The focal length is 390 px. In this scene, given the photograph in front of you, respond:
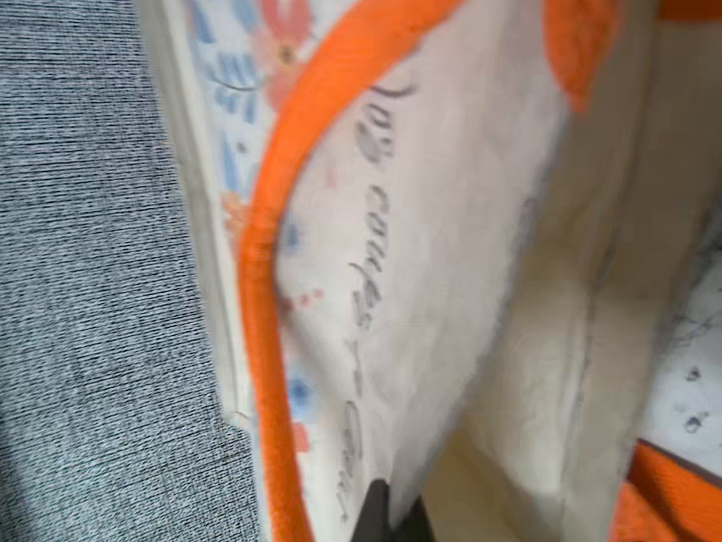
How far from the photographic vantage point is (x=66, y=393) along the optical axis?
0.418 meters

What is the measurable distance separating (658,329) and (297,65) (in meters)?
0.131

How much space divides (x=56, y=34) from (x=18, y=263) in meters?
0.208

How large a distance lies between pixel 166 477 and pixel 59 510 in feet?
0.310

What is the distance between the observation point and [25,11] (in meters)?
0.401

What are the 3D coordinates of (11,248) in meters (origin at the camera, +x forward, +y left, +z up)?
(0.405, 0.329, 0.018)

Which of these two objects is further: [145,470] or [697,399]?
[145,470]

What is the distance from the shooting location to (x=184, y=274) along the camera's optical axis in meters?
0.448

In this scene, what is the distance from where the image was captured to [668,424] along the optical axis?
0.118 metres

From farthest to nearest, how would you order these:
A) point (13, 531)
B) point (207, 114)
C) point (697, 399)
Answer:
point (13, 531)
point (207, 114)
point (697, 399)

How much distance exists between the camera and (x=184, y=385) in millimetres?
448

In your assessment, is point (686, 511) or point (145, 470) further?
point (145, 470)

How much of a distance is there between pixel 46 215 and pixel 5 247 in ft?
0.141

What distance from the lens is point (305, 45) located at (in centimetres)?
11.1

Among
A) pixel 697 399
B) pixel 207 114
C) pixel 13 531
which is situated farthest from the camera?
pixel 13 531

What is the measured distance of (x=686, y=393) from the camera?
0.113 metres

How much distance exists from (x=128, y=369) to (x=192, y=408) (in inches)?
2.96

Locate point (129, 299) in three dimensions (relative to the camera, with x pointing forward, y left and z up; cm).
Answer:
(43.3, 24.0, -2.9)

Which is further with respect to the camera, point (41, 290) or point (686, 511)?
point (41, 290)

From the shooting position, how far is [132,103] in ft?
1.410

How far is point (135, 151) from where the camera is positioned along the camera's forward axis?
432 mm

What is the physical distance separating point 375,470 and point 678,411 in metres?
0.099

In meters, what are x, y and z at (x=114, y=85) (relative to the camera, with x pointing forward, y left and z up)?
(0.423, 0.245, 0.173)
